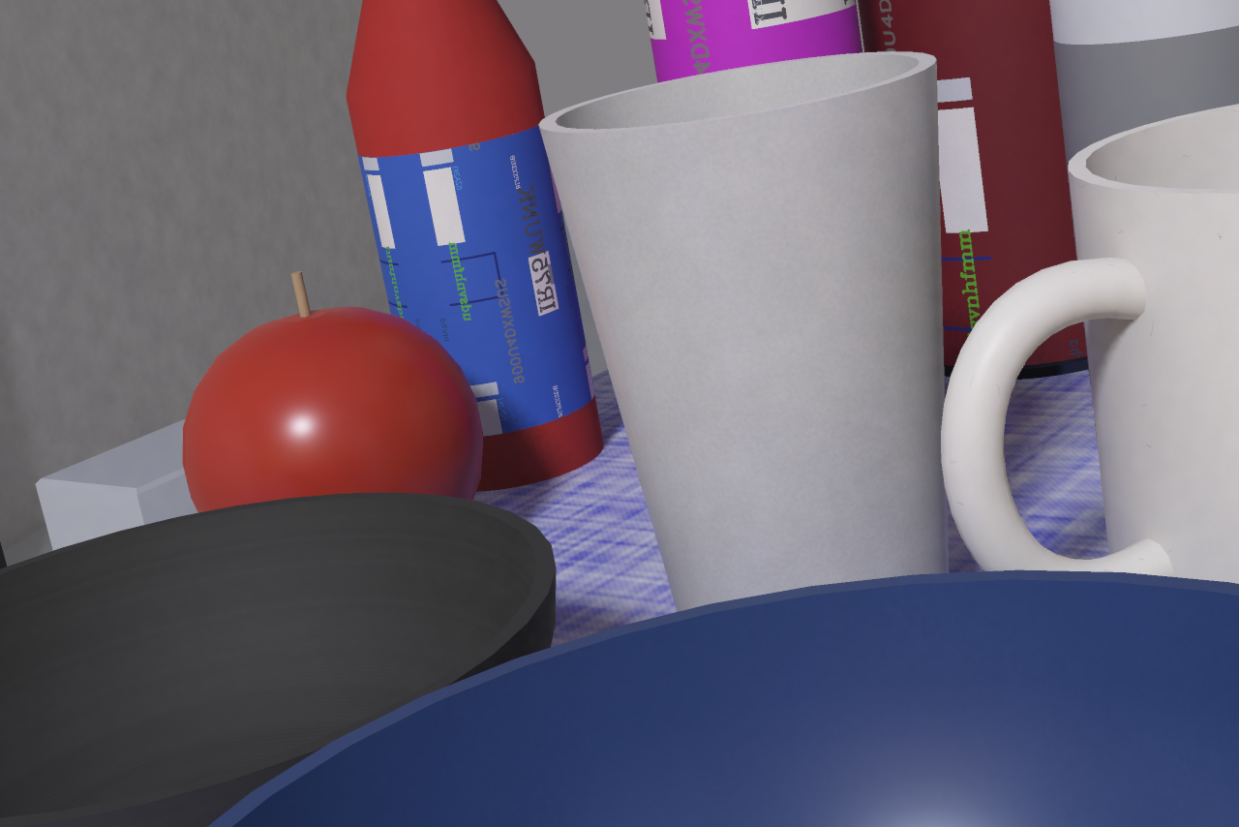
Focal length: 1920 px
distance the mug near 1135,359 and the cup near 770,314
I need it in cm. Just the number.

6.0

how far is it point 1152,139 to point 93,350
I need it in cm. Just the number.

384.6

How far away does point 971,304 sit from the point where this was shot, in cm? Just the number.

51.2

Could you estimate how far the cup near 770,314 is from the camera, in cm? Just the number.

31.8

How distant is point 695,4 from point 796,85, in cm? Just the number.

10.7

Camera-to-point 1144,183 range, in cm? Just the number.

35.6

